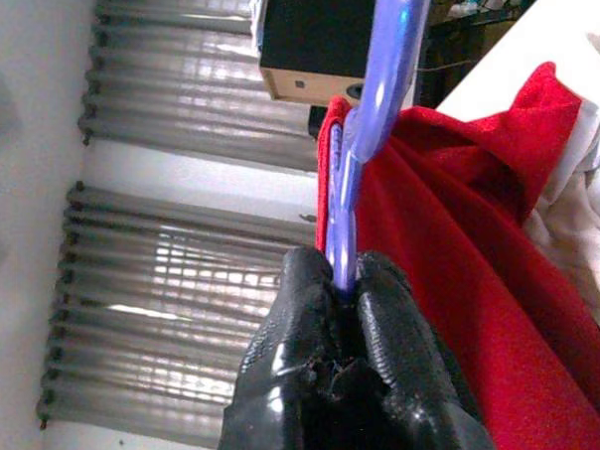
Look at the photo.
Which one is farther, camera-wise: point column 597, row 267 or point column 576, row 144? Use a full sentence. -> Comparing point column 576, row 144 and point column 597, row 267, the more distant object is point column 576, row 144.
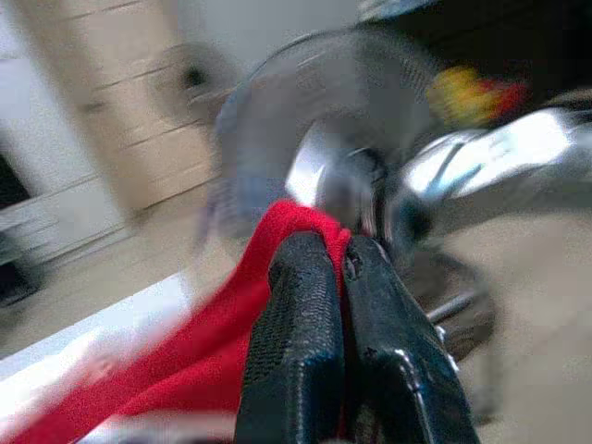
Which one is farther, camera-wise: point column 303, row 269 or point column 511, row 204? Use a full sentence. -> Comparing point column 511, row 204 and point column 303, row 269, the more distant object is point column 511, row 204.
